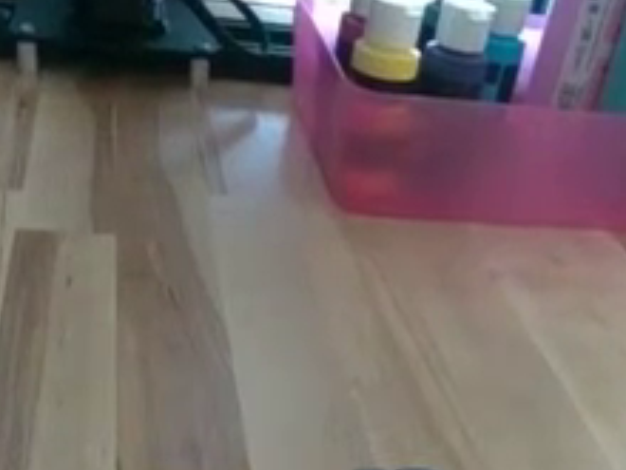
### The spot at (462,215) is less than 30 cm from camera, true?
No.

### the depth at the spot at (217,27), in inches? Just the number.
24.4

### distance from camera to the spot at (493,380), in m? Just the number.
0.367

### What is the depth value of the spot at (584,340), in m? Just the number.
0.405

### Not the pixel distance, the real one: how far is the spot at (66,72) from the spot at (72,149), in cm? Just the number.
11.1

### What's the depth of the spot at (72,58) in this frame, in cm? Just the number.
61.3

